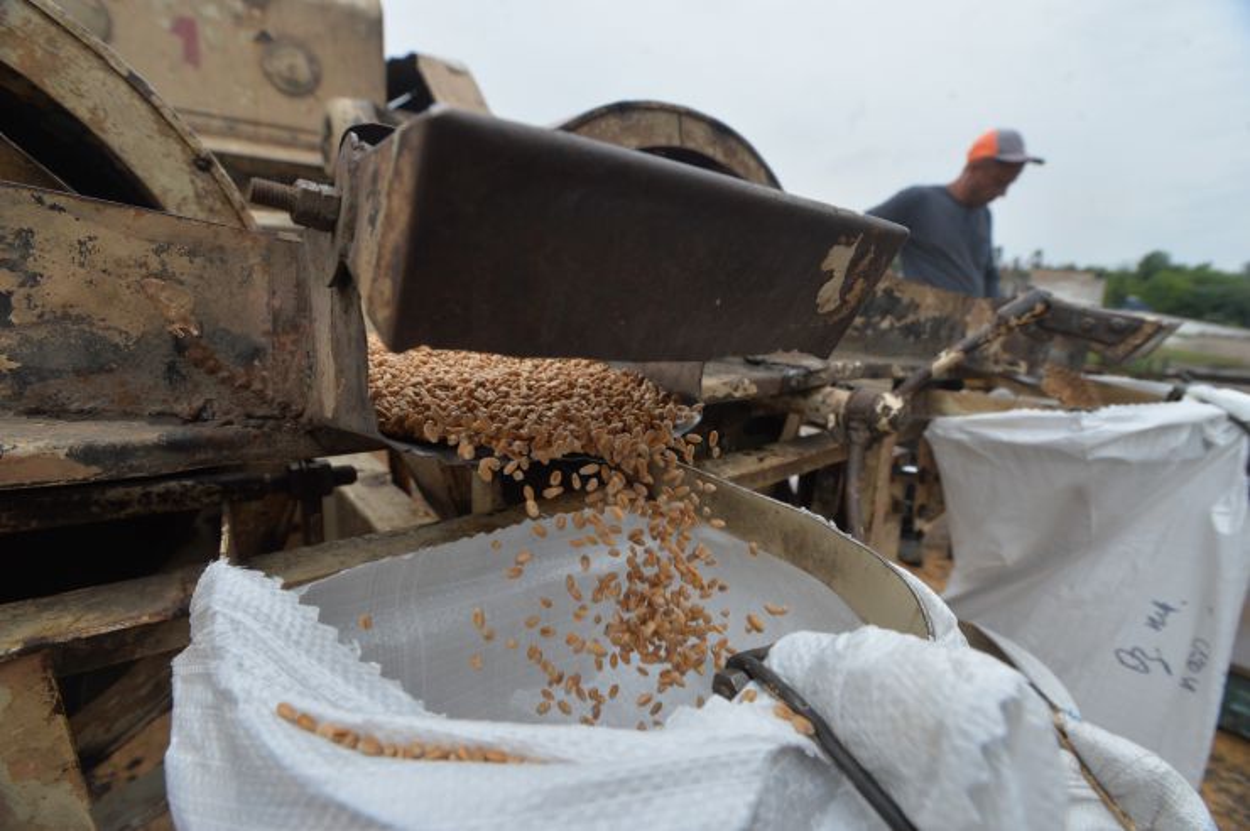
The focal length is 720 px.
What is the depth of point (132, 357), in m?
0.705
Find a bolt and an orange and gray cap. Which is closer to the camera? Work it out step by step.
Bolt: pixel (299, 201), depth ≈ 59.0 cm
Orange and gray cap: pixel (1002, 147), depth ≈ 222.3 cm
Compare the depths: 59.0 < 222.3
Closer: bolt
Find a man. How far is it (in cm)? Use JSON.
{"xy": [958, 218], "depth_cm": 230.7}
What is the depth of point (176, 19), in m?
1.558
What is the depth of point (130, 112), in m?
0.828
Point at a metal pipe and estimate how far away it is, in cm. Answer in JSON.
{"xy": [980, 338], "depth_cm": 135.4}
